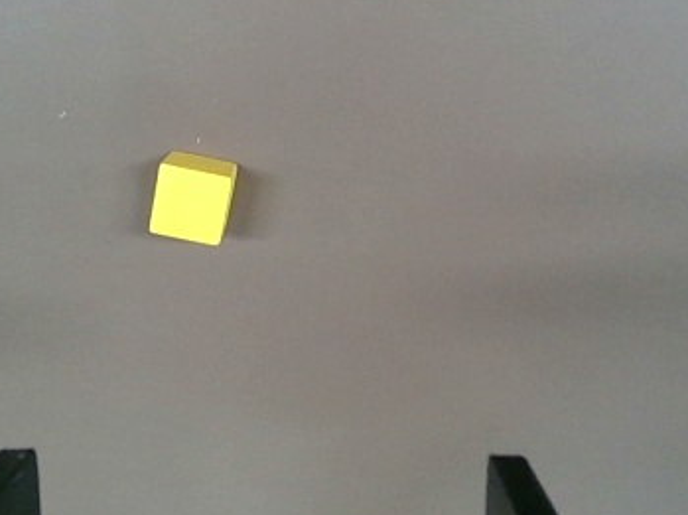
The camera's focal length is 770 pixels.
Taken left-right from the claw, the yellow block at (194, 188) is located 7.1 centimeters left.
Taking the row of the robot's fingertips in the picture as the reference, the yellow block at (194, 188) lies above it.
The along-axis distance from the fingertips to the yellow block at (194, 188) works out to 35.7 centimeters.
